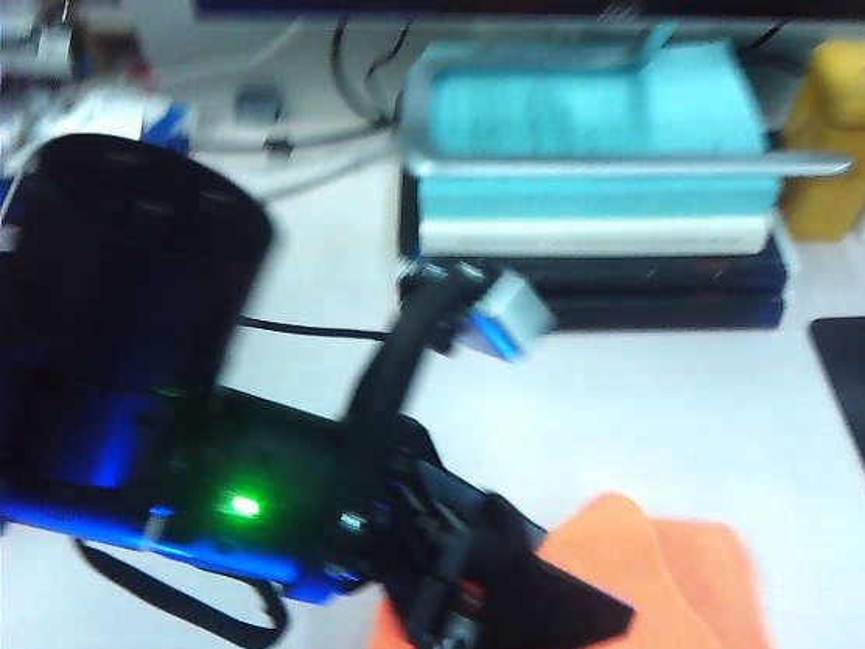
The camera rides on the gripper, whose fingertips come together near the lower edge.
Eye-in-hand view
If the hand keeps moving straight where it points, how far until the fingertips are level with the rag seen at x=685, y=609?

20.8 cm

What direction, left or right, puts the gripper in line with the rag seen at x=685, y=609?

right

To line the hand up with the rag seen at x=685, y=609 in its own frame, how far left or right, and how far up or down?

right 10.4 cm, then down 23.8 cm

